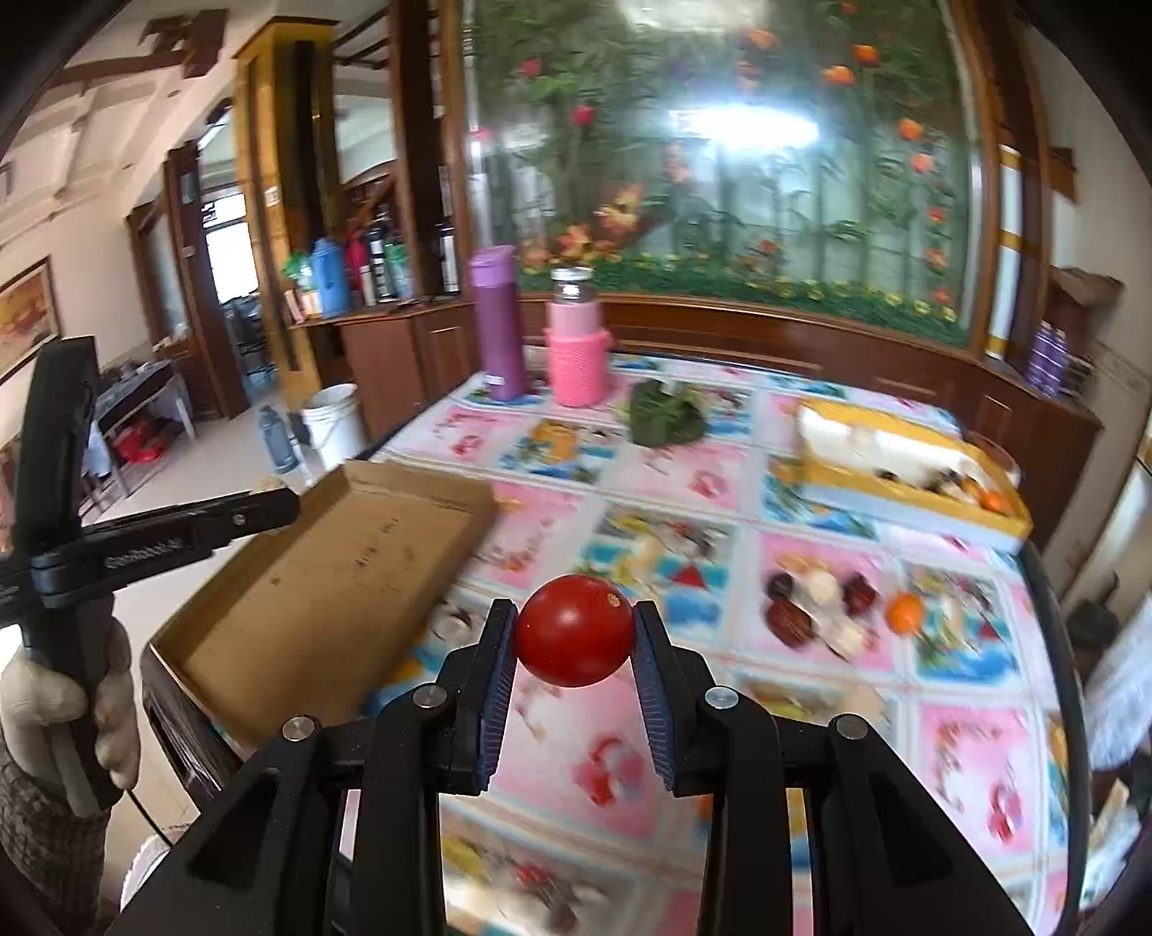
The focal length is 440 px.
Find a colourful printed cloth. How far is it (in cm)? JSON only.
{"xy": [577, 839], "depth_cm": 18.6}
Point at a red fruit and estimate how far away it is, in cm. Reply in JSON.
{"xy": [574, 628], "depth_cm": 9.8}
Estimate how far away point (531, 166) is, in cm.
120.5
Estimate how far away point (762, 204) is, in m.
1.055
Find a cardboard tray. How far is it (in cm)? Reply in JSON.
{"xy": [306, 622], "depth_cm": 31.2}
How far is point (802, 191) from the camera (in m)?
0.975
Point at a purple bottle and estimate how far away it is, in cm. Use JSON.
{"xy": [494, 268], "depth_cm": 52.9}
